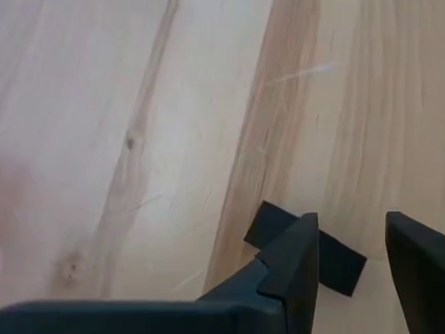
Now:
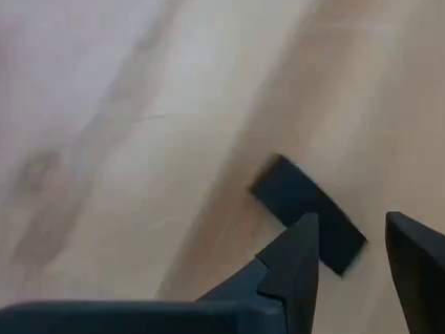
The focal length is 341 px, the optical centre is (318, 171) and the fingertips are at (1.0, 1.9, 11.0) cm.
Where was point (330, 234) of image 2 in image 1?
[329, 259]
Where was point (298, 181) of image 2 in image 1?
[285, 221]
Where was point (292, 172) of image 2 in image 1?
[277, 213]
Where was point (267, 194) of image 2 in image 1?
[260, 240]
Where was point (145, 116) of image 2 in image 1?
[144, 201]
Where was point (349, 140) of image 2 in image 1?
[325, 173]
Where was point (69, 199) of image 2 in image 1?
[98, 286]
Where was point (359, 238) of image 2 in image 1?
[359, 261]
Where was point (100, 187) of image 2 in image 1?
[121, 269]
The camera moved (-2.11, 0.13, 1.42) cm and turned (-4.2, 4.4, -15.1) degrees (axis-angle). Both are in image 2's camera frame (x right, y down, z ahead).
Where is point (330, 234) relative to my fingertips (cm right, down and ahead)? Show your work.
Match in image 1: (329, 259)
Lens distortion: small
Corrected for the turn = (329, 259) rotated by (4.2, -4.4, 15.1) degrees = (283, 230)
Shift in x = 283 - 330 = -47 px
Pixels from centre = 283 - 318 = -35 px
Depth = (focal length · move right - pixels from centre · move ahead) / shift = (341 · (-2.11) - (-35) · 1.42) / (-47) = (-719.51 - (-49.7)) / (-47) = -669.81 / (-47) = 14.3 cm
Right of the camera = (x - centre x) · depth / focal length = (330 - 318) · 14.3 / 341 = 0.5 cm
Down from the camera = (y - centre y) · depth / focal length = (234 - 171) · 14.3 / 341 = 2.6 cm
From the fingertips = (right, down, depth) - fingertips = (0.5, 2.6, 14.3) - (1.0, 1.9, 11.0) = (-0.5, 0.7, 3.3) cm
If I closed now, would that point be between the fingertips? no
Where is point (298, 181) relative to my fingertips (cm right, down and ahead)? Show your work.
Match in image 1: (285, 221)
Lens distortion: small
Corrected for the turn = (285, 221) rotated by (4.2, -4.4, 15.1) degrees = (250, 183)
Shift in x = 250 - 298 = -48 px
Pixels from centre = 250 - 318 = -68 px
Depth = (focal length · move right - pixels from centre · move ahead) / shift = (341 · (-2.11) - (-68) · 1.42) / (-48) = (-719.51 - (-96.56)) / (-48) = -622.95 / (-48) = 13.0 cm
Right of the camera = (x - centre x) · depth / focal length = (298 - 318) · 13.0 / 341 = -0.8 cm
Down from the camera = (y - centre y) · depth / focal length = (181 - 171) · 13.0 / 341 = 0.4 cm
From the fingertips = (right, down, depth) - fingertips = (-0.8, 0.4, 13.0) - (1.0, 1.9, 11.0) = (-1.8, -1.5, 2.0) cm
If I closed now, would that point be between the fingertips? no
